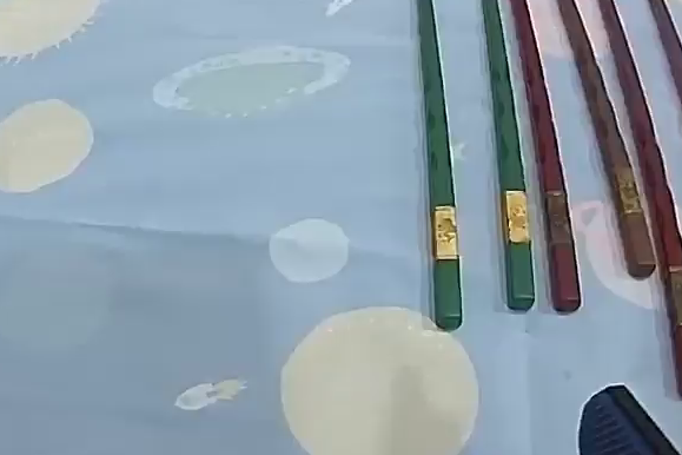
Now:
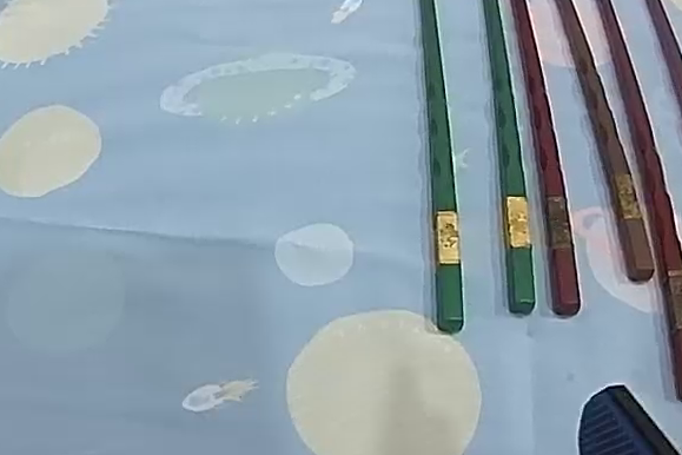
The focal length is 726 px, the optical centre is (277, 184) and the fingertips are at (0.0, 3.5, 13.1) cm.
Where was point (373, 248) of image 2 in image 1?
[369, 244]
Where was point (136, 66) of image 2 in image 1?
[126, 60]
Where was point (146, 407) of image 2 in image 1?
[140, 406]
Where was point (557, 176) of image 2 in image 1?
[557, 170]
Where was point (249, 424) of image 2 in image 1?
[244, 423]
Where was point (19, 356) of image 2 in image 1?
[10, 355]
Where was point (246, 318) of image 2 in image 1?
[239, 316]
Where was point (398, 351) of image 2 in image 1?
[394, 349]
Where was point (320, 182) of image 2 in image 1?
[314, 177]
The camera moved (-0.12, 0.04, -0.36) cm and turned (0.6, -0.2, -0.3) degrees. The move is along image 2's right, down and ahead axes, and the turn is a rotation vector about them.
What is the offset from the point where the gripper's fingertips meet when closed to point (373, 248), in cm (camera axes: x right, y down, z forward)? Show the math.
Same point in image 1: (369, 244)
Lens distortion: small
With the camera's turn undone = (369, 244) rotated by (-0.6, 0.2, 0.3) degrees = (371, 252)
Parallax in y = 252 - 248 = 4 px, too small to triangulate
Estimated depth ≈ 22.6 cm
Right of the camera = (x - centre x) × depth / focal length = (373 - 277) × 22.6 / 726 = 3.0 cm
Down from the camera = (y - centre y) × depth / focal length = (248 - 184) × 22.6 / 726 = 2.0 cm
Offset = (right, down, depth) - fingertips = (3.0, 2.0, 22.6) - (0.0, 3.5, 13.1) = (3.0, -1.5, 9.5) cm
Between the fingers? no
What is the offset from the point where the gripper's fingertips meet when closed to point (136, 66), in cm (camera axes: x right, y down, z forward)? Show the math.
Same point in image 1: (126, 60)
Lens distortion: small
With the camera's turn undone = (126, 60) rotated by (-0.6, 0.2, 0.3) degrees = (130, 67)
Parallax in x = 130 - 136 = -6 px, too small to triangulate
Estimated depth ≈ 30.1 cm
Right of the camera ≈ -6.0 cm
Down from the camera ≈ -5.0 cm
Offset = (right, down, depth) - fingertips = (-6.0, -5.0, 30.1) - (0.0, 3.5, 13.1) = (-6.0, -8.5, 17.0) cm
Between the fingers? no
